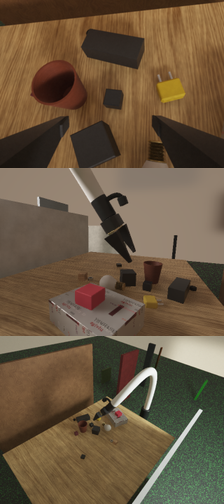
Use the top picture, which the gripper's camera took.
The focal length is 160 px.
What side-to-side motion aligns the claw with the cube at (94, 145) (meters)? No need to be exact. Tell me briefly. 0.02 m to the left.
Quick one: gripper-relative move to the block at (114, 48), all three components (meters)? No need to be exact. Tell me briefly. Move the gripper 0.01 m to the right, 0.08 m up and 0.14 m forward.
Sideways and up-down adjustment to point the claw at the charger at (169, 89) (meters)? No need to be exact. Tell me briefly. Slide 0.09 m to the right and 0.01 m up.
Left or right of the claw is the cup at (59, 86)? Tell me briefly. It's left for the cup at (59, 86).
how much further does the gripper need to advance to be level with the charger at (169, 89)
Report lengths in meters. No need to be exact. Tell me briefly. 0.10 m from the fingertips.
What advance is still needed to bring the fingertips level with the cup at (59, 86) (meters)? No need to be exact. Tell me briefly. 0.14 m along the approach axis.
